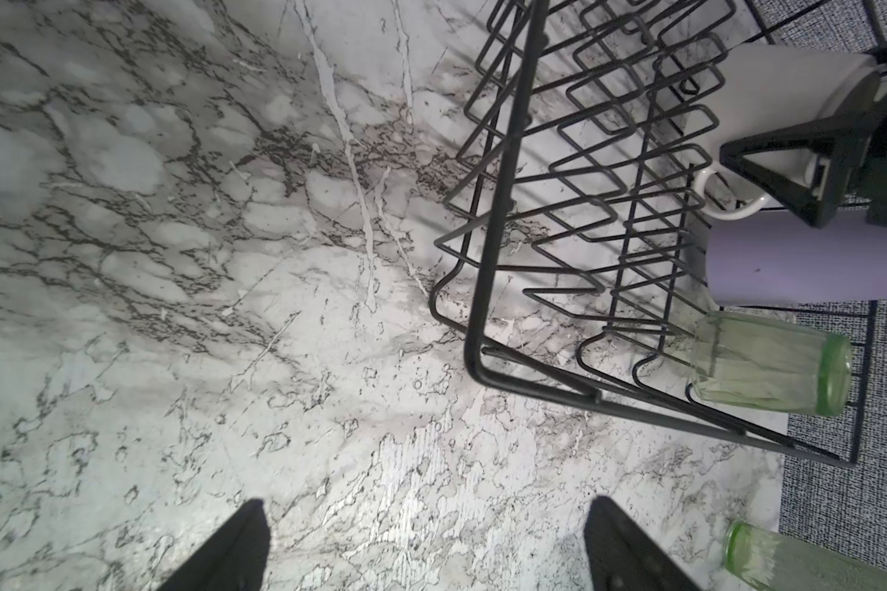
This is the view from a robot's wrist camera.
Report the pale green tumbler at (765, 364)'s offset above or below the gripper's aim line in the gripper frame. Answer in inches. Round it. 4 in down.
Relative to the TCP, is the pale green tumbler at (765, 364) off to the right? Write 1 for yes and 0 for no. 1
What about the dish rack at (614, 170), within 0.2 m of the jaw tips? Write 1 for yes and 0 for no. 0
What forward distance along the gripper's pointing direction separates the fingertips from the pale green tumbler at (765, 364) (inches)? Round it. 8 in.
